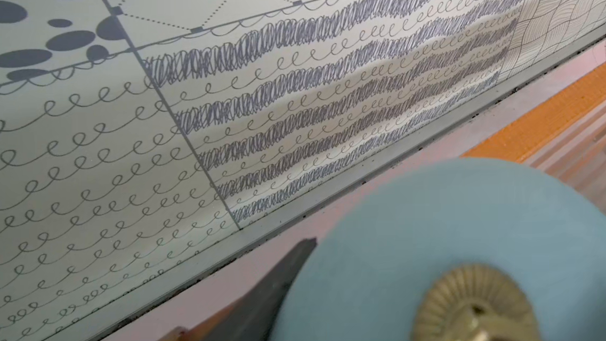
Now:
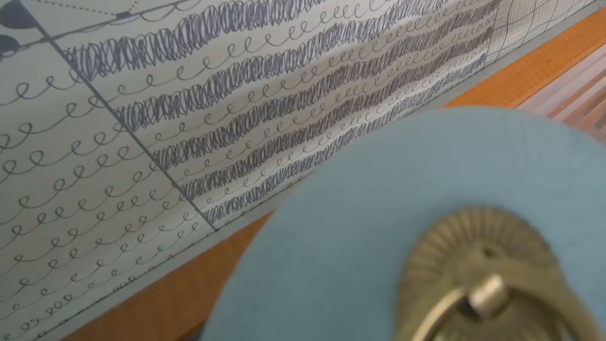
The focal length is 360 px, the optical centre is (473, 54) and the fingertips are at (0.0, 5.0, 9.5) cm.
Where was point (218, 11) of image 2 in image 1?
[274, 28]
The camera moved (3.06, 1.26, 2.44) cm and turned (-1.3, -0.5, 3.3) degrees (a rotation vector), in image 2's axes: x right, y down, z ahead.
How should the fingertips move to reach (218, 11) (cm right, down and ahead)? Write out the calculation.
Match in image 1: (274, 28)
Lens distortion: small
With the camera's turn undone = (274, 28) rotated by (1.3, 0.5, -3.3) degrees = (276, 31)
Parallax in x = 276 - 218 = 58 px
Pixels from centre = 276 - 473 = -197 px
Depth = (focal length · move right - pixels from centre · move ahead) / parallax = (360 · 3.06 - (-197) · 2.44) / 58 = (1101.6 - (-480.68)) / 58 = 1582.28 / 58 = 27.3 cm
Right of the camera ≈ -19.4 cm
Down from the camera ≈ -3.0 cm
From the fingertips = (right, down, depth) - fingertips = (-19.4, -3.0, 27.3) - (0.0, 5.0, 9.5) = (-19.4, -8.0, 17.8) cm
Would the fingertips close on that exact spot? no
